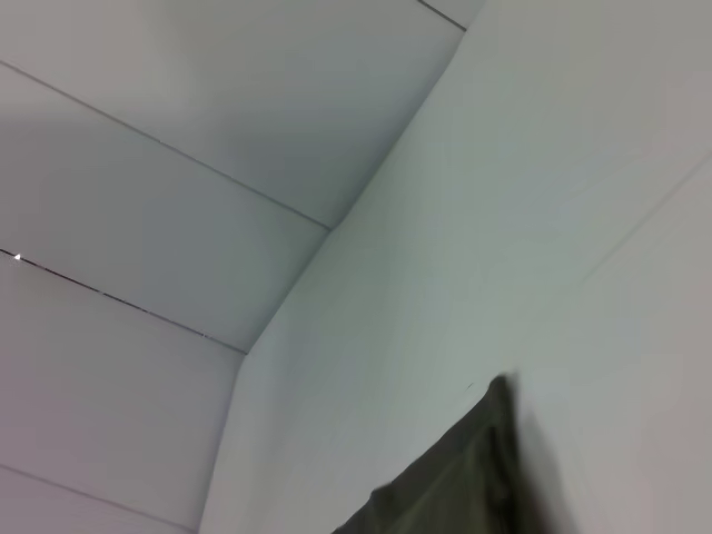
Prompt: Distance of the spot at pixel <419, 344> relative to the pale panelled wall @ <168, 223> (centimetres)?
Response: 66.9

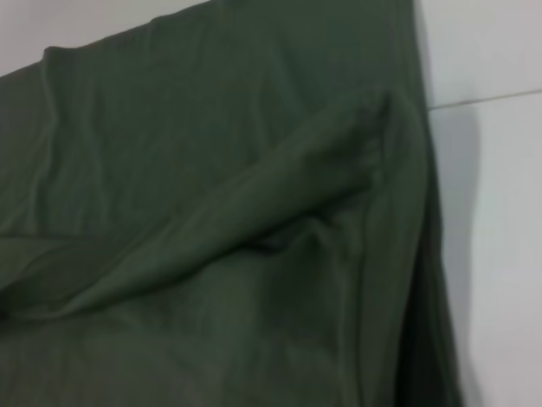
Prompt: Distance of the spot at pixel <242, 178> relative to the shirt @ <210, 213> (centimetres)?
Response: 3.2

